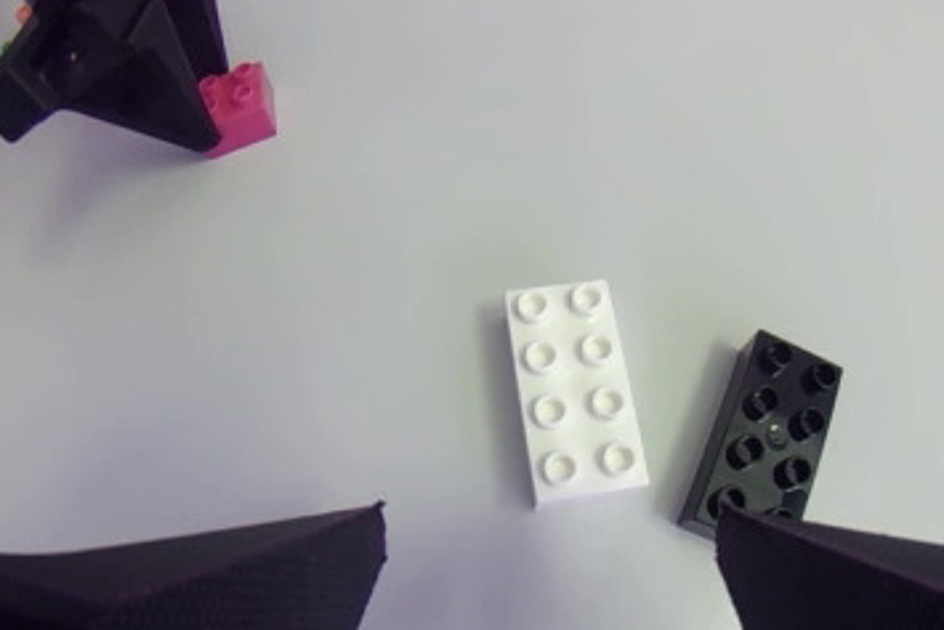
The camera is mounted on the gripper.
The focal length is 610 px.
- the white brick near 583,394 width: 3 cm
- the black brick near 777,431 range from camera: 17 cm
- the white brick near 583,394 estimated length: 6 cm
- estimated depth of the white brick near 583,394: 17 cm
